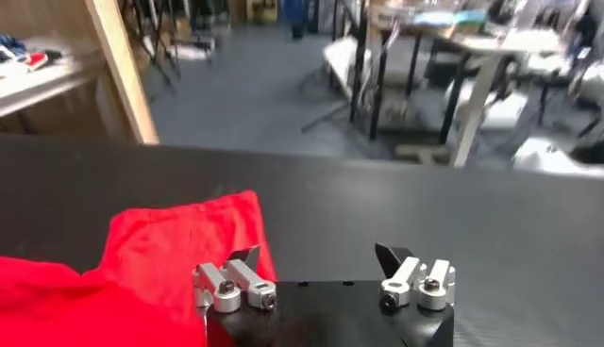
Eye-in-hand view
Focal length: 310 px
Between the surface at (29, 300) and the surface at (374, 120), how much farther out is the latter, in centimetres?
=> 184.3 centimeters
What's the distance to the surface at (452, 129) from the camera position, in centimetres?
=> 232.9 centimeters
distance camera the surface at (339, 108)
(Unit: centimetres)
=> 268.4 centimeters
